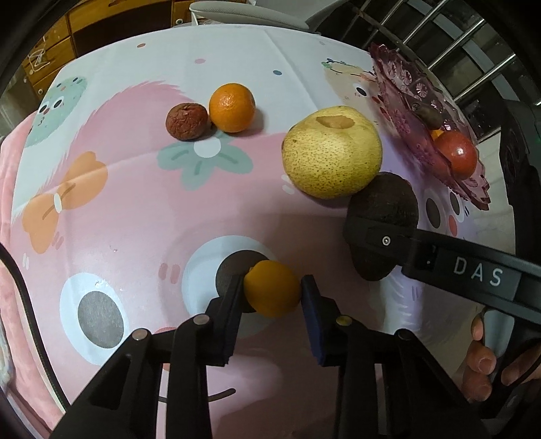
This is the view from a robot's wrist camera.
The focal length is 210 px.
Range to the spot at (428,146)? That's 14.0 centimeters.
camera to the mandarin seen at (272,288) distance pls 10.9 centimeters, roughly.
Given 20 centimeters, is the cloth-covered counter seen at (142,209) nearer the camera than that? yes
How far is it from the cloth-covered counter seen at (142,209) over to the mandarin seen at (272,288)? The distance is about 10.1 centimeters.
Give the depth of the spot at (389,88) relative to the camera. The depth is 14.3 centimeters.
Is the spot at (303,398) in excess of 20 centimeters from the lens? no
